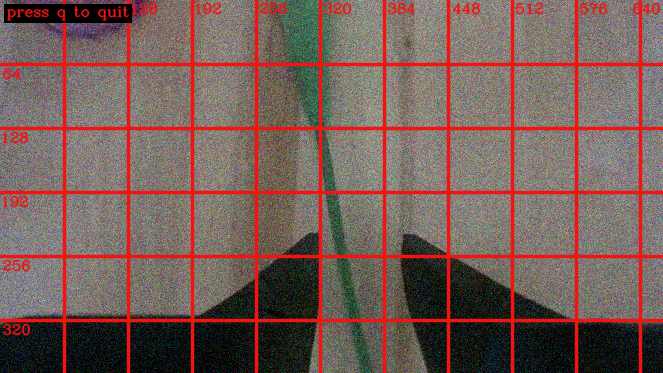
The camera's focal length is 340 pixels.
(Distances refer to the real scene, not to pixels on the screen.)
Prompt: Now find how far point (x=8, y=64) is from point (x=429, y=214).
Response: 19.8 cm.

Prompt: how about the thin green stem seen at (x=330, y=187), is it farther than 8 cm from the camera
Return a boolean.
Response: True

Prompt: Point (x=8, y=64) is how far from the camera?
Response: 15.2 cm.

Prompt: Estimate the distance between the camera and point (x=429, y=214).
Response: 13.0 cm.

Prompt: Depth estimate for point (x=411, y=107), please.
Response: 13.6 cm.

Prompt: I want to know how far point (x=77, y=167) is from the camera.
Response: 14.3 cm.

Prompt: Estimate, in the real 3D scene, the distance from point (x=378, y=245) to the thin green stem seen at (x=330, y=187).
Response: 3.0 cm.

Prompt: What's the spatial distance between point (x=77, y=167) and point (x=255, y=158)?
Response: 7.8 cm.

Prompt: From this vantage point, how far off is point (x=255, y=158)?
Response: 13.8 cm.

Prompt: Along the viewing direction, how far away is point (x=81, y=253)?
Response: 13.8 cm.

